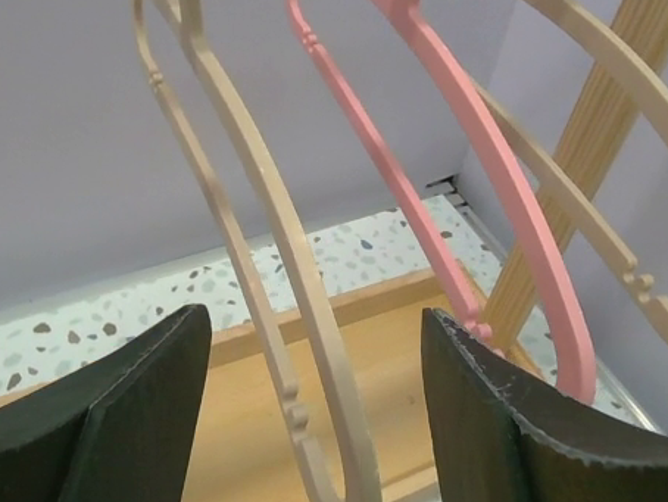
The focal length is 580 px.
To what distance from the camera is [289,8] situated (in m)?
0.486

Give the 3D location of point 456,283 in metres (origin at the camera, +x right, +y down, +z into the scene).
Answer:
(0.065, 0.017, 0.304)

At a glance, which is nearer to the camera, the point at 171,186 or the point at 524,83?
the point at 171,186

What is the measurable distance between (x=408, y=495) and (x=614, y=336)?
0.363 meters

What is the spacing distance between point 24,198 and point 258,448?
36.8 cm

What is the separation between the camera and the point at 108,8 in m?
0.519

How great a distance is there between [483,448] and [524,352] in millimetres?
613

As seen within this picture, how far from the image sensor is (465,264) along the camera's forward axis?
0.808m

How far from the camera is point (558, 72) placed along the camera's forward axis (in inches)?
27.68

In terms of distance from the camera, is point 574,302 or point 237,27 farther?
point 237,27

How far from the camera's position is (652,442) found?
0.067 m

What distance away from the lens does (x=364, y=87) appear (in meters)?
0.728

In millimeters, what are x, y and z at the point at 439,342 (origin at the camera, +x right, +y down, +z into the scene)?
(23, 20, 125)

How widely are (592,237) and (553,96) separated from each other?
1.422 ft

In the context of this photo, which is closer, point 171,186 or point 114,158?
point 114,158

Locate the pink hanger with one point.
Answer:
[455, 205]

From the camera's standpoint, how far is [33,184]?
617 mm

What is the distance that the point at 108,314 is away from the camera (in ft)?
2.319
